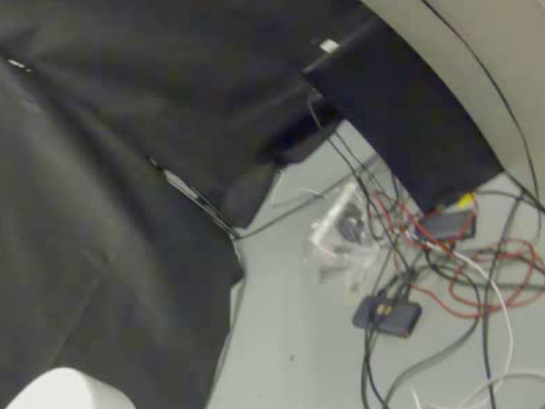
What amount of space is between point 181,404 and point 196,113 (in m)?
0.84

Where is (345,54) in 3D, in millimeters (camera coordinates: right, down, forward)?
(130, -254, 629)

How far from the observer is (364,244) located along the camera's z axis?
2.841 ft

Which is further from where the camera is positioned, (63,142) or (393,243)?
(63,142)

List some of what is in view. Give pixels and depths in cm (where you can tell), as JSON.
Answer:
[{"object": "pale curved wall", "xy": [499, 28]}, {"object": "small dark box", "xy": [389, 313], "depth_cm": 69.2}]

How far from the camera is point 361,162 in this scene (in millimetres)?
1066

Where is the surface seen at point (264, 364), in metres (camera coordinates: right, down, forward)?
(-0.004, 0.355, 0.851)

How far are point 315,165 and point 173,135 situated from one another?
39.1cm

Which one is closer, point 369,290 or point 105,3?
point 369,290

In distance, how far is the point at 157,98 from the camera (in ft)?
3.88

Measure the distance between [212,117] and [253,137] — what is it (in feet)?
0.41

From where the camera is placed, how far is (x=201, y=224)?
3.915 ft

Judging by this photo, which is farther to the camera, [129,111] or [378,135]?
[129,111]

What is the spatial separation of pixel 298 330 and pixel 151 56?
2.769 ft

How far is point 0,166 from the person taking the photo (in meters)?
0.83

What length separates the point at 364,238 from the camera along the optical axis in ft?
2.88

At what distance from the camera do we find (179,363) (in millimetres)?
889

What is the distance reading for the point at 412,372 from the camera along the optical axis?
22.96 inches
